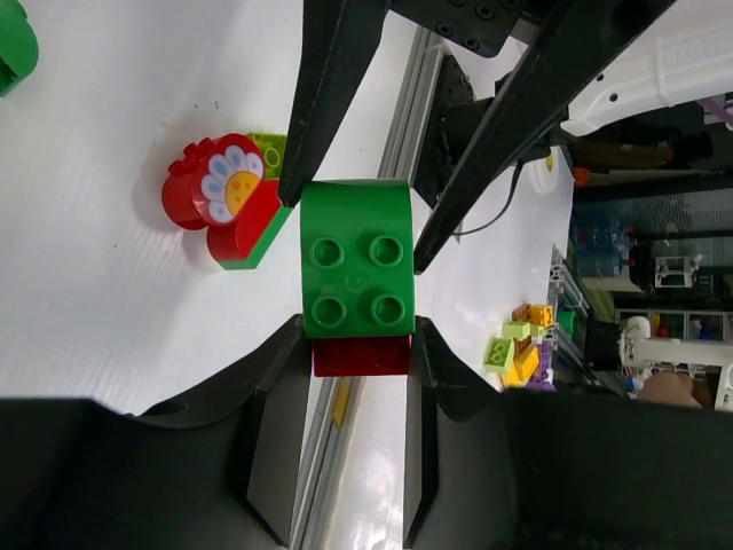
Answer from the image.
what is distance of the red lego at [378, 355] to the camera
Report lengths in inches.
5.5 in or so.
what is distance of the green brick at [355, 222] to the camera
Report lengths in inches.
5.0 in or so.
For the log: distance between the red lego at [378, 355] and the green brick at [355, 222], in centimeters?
They're about 4.2 cm apart.
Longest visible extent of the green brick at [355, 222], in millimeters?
It's about 46 mm long.
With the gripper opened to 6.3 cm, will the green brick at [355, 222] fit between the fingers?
yes
